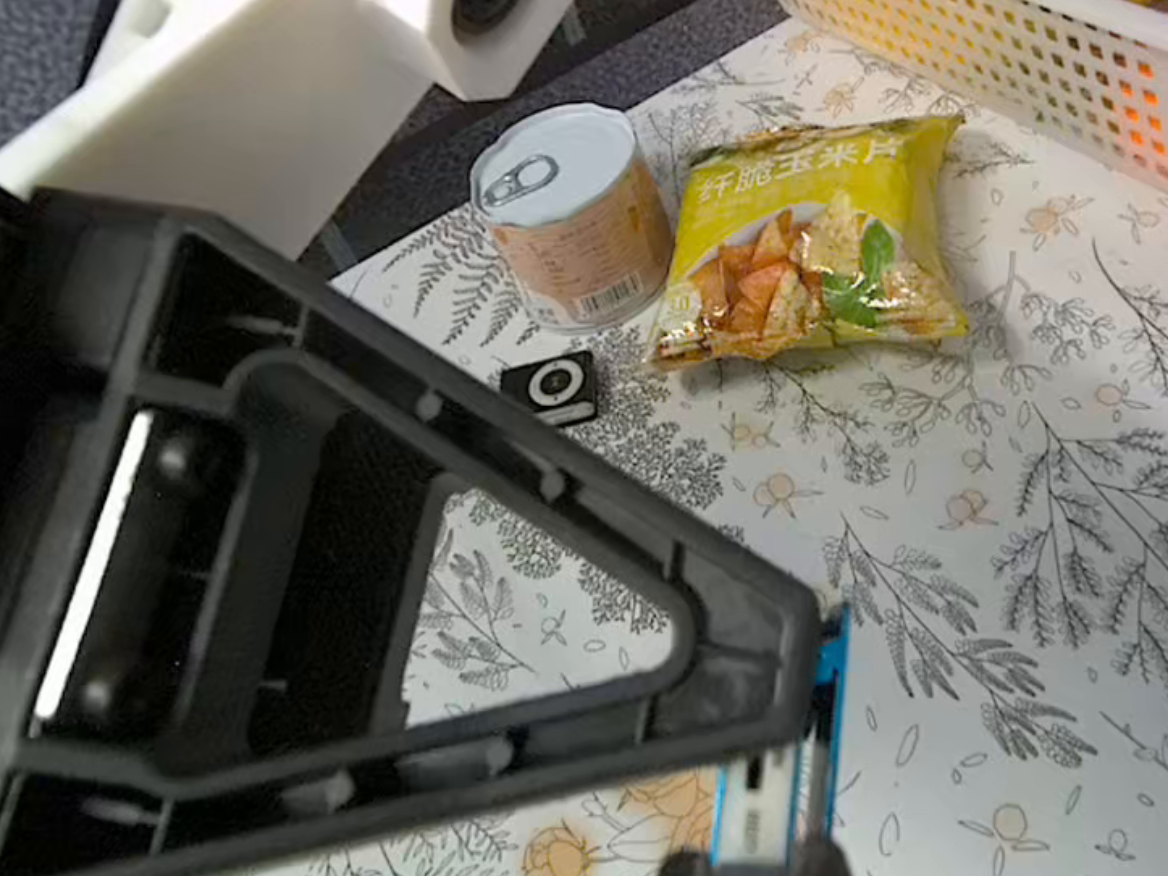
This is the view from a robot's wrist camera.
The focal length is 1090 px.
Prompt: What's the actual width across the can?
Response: 2.7 inches.

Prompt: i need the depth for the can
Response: 17.6 inches.

